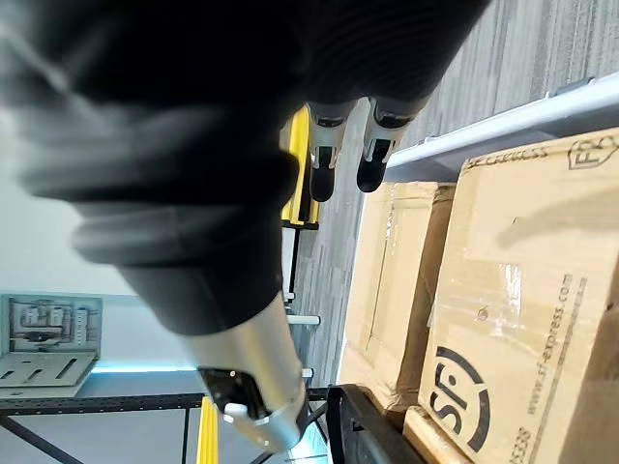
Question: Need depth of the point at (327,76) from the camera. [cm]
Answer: 6.6 cm, roughly.

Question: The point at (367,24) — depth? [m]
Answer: Estimated at 0.056 m.

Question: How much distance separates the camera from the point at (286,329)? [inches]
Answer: Approximately 3.6 in.

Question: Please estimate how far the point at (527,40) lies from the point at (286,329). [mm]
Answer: About 940 mm apart.

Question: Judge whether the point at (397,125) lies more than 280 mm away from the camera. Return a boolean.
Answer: false

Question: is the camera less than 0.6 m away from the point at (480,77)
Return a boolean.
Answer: false

